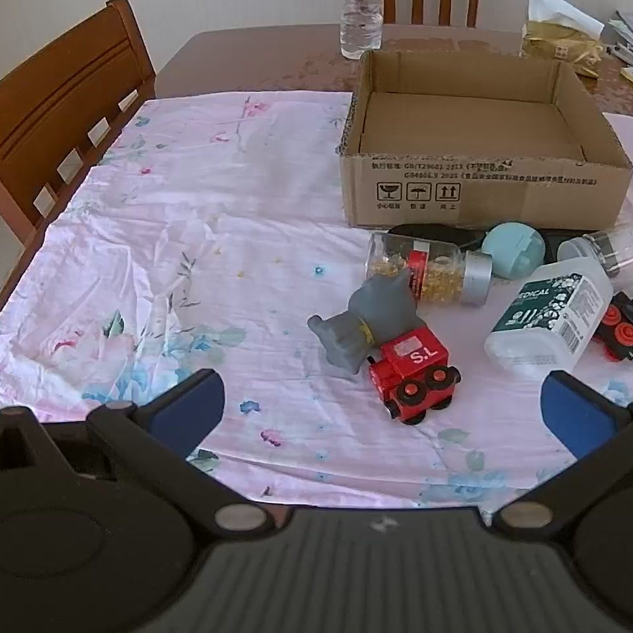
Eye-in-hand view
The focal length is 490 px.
**Question:** Hooking the cardboard box at [466, 139] and towing it leftward across the picture would take it which way, away from the centre or toward the centre?
**Answer:** toward the centre

**Question:** After spinning the image a full circle, would the red toy train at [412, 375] lie right or left of centre?
**Answer:** right

